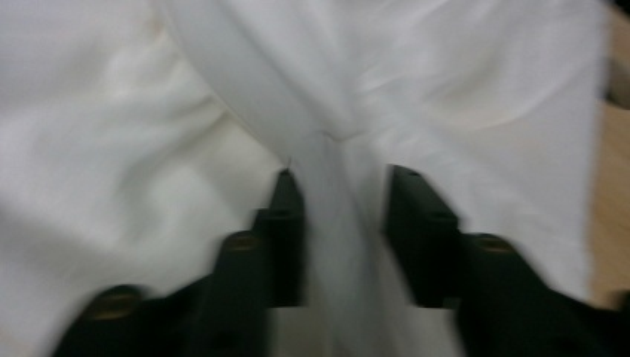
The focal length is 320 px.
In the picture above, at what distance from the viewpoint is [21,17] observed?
0.121m

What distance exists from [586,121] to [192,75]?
0.730 feet

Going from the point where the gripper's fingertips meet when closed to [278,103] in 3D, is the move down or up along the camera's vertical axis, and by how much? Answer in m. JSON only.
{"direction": "up", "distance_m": 0.041}

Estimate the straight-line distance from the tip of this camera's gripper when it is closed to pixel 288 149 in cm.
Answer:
3.7

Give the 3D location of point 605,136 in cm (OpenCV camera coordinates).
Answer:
(17.3, -2.5, 19.0)

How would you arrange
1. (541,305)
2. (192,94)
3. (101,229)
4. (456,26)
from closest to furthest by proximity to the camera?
(541,305), (101,229), (192,94), (456,26)

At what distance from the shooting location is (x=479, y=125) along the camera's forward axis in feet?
0.570

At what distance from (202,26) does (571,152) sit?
0.206m

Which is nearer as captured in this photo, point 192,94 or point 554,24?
point 192,94

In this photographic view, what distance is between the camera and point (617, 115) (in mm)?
200

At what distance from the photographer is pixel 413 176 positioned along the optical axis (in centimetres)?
10.9

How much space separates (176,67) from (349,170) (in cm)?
9.1

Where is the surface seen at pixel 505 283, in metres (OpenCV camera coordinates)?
(0.039, 0.021, 0.065)

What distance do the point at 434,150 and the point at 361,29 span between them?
7.9cm

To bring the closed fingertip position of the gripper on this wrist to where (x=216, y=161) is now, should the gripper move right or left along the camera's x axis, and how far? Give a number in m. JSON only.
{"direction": "left", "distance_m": 0.049}

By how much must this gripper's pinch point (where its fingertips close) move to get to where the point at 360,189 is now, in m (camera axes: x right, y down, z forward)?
(0.010, -0.002, 0.024)

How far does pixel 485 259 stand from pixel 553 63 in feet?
0.640

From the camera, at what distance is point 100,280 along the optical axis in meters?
0.093

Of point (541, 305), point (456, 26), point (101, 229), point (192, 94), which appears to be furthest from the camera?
point (456, 26)

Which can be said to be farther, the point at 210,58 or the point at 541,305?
the point at 210,58

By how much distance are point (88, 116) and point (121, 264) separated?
0.060 meters

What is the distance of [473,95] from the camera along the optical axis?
0.180m

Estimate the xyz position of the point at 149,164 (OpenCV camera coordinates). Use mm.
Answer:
(-61, -5, 118)

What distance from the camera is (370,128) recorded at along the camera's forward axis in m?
0.157

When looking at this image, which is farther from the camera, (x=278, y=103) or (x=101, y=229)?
(x=278, y=103)

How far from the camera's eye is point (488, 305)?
0.210ft

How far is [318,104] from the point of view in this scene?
154 mm
